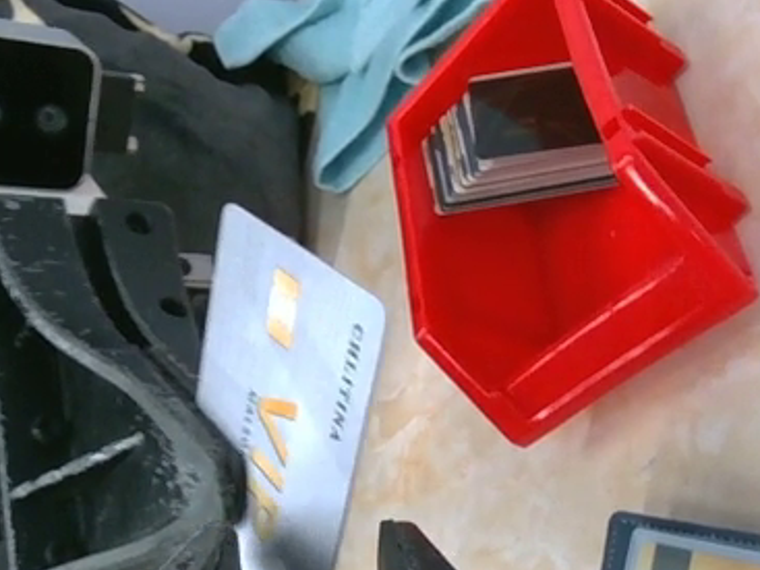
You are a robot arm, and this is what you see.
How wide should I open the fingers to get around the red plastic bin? For the red plastic bin, the width is 5 inches.
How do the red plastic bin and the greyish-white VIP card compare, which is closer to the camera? Between the red plastic bin and the greyish-white VIP card, the one more in the foreground is the greyish-white VIP card.
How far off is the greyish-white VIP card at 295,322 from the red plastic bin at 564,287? In the real scene, the red plastic bin at 564,287 and the greyish-white VIP card at 295,322 are separated by 12 inches, point to point.
